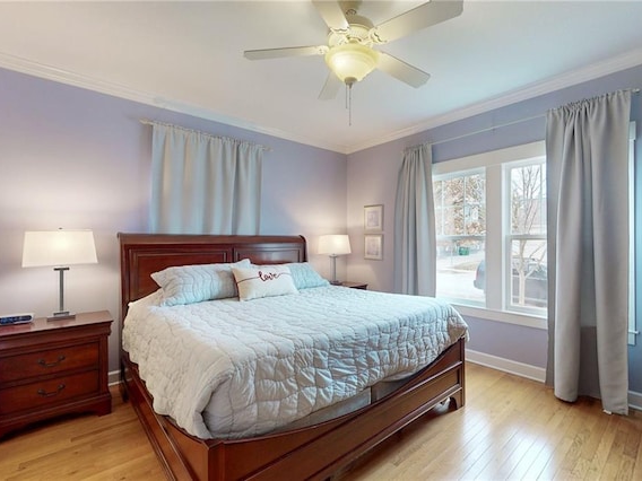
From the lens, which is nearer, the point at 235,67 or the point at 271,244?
the point at 235,67

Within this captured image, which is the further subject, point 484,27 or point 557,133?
point 557,133

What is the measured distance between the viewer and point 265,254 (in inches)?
145

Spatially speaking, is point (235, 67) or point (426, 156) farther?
point (426, 156)

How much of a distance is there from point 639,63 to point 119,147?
4.21 meters

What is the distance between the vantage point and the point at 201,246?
3.21 meters

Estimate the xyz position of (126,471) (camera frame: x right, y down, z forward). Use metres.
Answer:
(-1.06, 1.26, 1.81)

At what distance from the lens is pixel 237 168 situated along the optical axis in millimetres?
3590

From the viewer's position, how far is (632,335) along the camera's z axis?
90.3 inches

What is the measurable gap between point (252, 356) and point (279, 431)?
37cm

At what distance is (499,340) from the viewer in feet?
10.2

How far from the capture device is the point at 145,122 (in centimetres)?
303

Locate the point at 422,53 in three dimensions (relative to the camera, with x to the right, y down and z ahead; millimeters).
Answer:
(746, -1371, 2330)

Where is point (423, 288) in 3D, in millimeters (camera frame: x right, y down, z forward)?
(1168, 545, 3605)

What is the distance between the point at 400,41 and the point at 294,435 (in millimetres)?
2457

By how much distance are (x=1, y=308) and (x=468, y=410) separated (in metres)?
3.57

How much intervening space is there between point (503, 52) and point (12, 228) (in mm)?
3867

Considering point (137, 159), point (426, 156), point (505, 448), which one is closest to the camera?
point (505, 448)

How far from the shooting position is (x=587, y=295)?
8.07ft

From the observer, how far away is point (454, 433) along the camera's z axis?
6.81 feet

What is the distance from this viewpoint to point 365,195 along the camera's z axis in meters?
4.48

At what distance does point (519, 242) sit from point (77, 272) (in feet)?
13.0

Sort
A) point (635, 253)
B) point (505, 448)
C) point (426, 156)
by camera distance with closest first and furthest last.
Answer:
point (505, 448) → point (635, 253) → point (426, 156)
